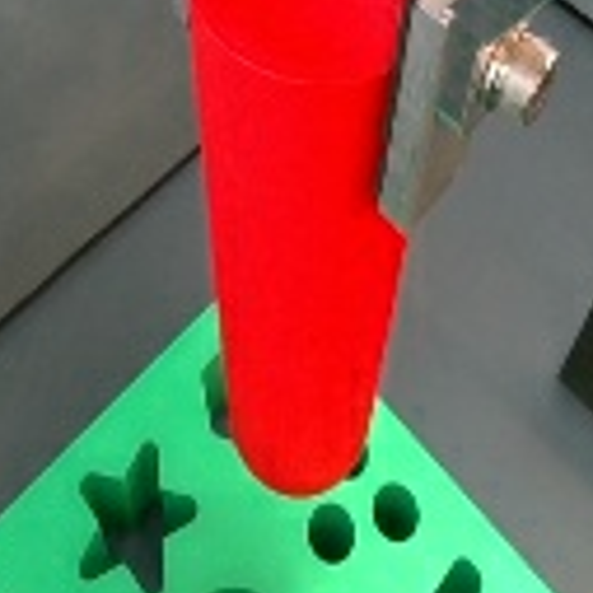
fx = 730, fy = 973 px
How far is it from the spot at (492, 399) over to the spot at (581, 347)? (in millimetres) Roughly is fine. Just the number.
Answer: 54
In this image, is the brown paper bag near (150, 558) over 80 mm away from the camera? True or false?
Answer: Not in view.
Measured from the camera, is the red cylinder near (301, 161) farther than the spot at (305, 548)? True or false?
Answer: False.
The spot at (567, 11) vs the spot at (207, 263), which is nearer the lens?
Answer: spot at (207, 263)
